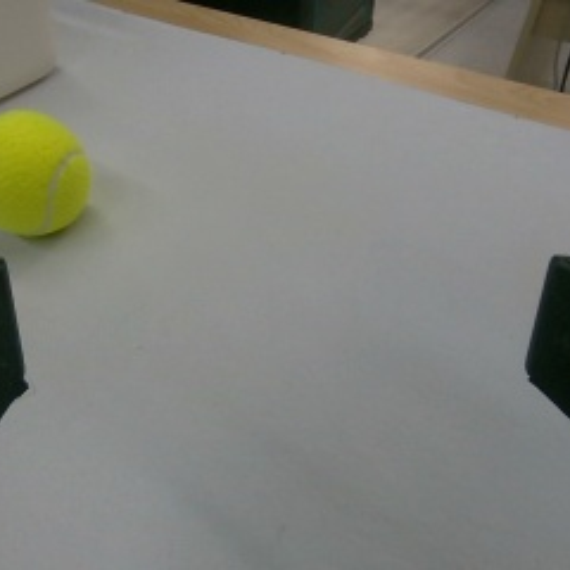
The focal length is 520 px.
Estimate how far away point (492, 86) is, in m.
0.45
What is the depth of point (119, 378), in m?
0.23
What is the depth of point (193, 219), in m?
0.30
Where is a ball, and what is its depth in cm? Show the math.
Pixel: (24, 167)
Edge pixels: (24, 110), (24, 233)
Span in the image = 233 - 110 = 123 px
Physical span ≈ 6.4 cm
Distance = focal length * physical span / span in the image = 520 * 6.4 / 123 = 27.1 cm
